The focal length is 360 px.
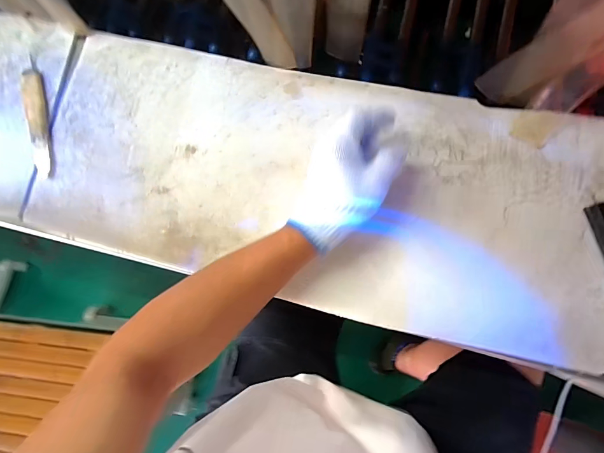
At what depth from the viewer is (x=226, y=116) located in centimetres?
49.2

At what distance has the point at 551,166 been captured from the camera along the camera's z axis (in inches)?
16.83

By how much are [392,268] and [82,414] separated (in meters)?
0.337

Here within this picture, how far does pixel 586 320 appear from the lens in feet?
1.320

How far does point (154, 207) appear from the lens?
19.00 inches

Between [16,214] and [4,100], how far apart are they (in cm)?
19.4

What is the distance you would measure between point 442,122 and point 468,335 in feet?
0.864

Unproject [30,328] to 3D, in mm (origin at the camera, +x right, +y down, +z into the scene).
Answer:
(-554, 209, 743)

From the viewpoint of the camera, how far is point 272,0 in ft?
1.261

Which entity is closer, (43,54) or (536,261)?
(536,261)

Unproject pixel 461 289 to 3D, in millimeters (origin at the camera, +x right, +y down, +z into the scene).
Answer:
(192, 76, 431)

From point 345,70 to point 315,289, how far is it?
0.329m

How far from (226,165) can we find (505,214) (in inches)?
14.14

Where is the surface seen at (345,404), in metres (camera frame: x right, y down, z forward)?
(0.051, 0.208, 0.419)

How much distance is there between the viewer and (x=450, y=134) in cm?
44.8

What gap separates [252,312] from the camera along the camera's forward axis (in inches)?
15.54

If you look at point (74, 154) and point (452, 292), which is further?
point (74, 154)

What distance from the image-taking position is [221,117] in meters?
0.494

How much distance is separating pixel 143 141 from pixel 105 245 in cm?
15.3

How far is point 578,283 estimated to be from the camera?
0.409m
